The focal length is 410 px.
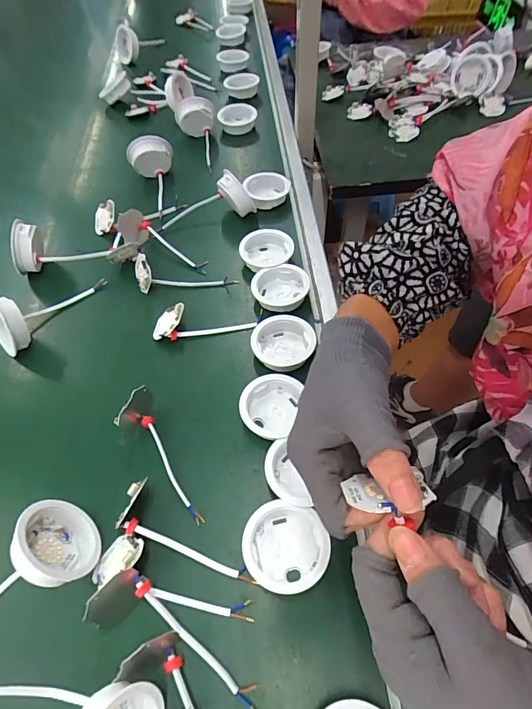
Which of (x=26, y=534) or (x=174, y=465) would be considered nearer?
(x=26, y=534)

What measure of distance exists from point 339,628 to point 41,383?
403 millimetres

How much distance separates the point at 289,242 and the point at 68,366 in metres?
0.323

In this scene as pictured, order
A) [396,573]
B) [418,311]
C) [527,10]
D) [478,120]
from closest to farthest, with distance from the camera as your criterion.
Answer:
[396,573]
[418,311]
[478,120]
[527,10]

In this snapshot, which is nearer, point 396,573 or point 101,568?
point 396,573

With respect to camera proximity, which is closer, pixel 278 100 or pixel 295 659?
pixel 295 659

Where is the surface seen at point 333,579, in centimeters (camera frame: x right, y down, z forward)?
(5.8, 19.3, 34.9)

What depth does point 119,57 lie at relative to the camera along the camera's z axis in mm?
960

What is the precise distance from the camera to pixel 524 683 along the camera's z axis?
163mm

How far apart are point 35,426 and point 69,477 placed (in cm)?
7.9

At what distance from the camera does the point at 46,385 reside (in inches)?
18.86

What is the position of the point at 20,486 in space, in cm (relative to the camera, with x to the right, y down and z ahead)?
(-24.7, 13.2, 41.0)

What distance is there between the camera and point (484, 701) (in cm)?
16.2

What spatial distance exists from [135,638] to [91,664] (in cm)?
3.8

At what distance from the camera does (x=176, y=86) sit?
765 mm

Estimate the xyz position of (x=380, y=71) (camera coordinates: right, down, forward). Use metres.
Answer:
(0.271, -0.669, 0.965)

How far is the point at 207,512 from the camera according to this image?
0.381 meters

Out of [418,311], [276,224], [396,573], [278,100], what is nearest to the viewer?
[396,573]

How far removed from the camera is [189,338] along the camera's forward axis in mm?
493

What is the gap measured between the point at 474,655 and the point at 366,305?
215mm

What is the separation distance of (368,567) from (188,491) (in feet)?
0.724

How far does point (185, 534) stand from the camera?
1.206ft

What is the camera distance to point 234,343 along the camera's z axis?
19.50 inches
